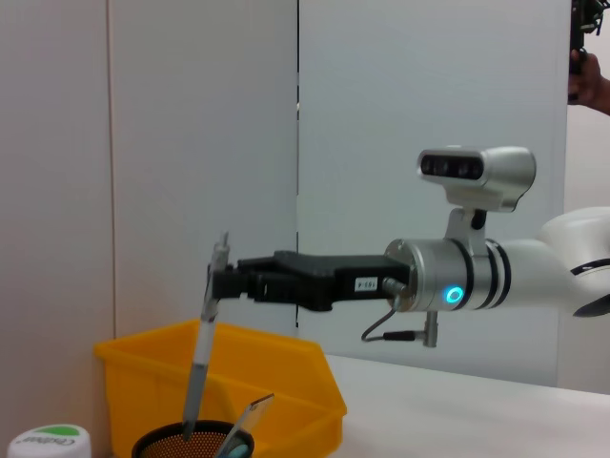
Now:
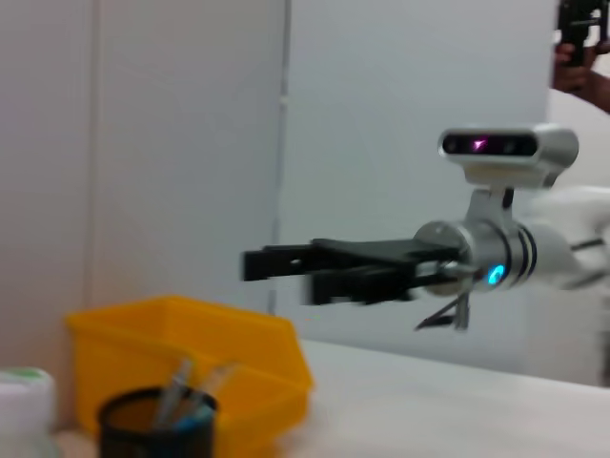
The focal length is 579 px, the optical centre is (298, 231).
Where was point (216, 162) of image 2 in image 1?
[238, 183]
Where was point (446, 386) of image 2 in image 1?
[481, 403]
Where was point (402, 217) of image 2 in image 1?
[427, 229]
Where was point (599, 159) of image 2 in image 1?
out of view
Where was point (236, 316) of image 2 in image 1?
[265, 340]
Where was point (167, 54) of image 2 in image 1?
[186, 80]
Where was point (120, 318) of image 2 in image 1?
[149, 346]
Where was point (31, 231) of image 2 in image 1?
[59, 264]
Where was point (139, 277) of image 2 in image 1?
[166, 303]
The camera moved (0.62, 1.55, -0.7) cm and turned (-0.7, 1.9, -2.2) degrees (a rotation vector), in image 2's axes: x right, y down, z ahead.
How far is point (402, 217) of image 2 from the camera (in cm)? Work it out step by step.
In image 1: (427, 229)
Lens distortion: small
Without the rotation = (427, 229) rotated by (0.7, -1.9, 2.2) degrees = (407, 227)
Disparity in y = 227 − 217 = 10 px
Pixels from centre = 227 − 231 = -4 px
Depth = (focal length × move down − pixels from centre × move ahead) / disparity = (579 × 1.55 − (-4) × (-0.7)) / 10 = (897.45 − 2.8) / 10 = 894.65 / 10 = 89.5 cm
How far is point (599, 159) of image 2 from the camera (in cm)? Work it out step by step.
In image 1: out of view, so can't triangulate
Estimated depth ≈ 241.0 cm
